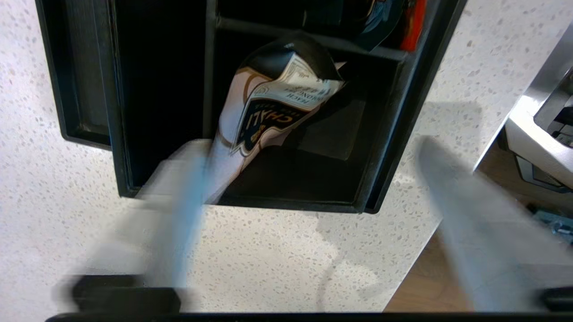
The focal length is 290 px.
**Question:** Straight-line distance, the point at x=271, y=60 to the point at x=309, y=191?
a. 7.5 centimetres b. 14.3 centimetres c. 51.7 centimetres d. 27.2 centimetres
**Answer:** a.

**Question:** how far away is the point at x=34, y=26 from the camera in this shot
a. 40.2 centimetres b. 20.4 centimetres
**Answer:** b.

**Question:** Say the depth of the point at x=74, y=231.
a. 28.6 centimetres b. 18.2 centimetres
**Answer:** a.

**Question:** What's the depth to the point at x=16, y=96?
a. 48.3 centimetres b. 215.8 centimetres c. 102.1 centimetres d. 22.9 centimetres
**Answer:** d.

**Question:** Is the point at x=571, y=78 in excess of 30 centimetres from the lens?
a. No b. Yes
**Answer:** b.

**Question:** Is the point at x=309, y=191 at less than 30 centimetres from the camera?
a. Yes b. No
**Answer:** a.

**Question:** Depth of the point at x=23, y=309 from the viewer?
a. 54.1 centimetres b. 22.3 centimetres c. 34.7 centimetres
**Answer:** c.

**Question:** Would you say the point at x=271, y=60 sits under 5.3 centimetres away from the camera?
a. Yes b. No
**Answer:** b.

